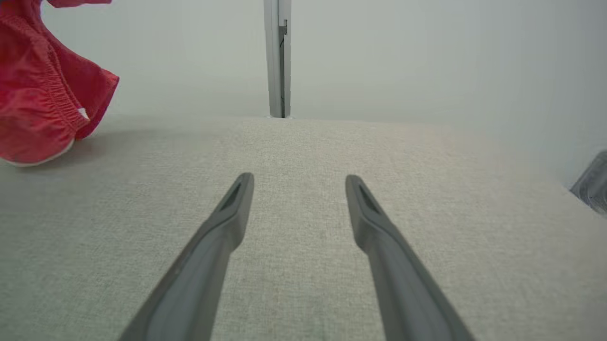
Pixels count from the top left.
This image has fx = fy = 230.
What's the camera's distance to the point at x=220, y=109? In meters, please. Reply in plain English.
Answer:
Approximately 0.722 m.
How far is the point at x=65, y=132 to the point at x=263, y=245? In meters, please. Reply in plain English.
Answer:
Just about 0.260 m.
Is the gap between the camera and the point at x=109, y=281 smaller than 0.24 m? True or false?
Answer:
True.
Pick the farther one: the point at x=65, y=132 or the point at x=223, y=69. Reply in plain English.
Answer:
Farther: the point at x=223, y=69
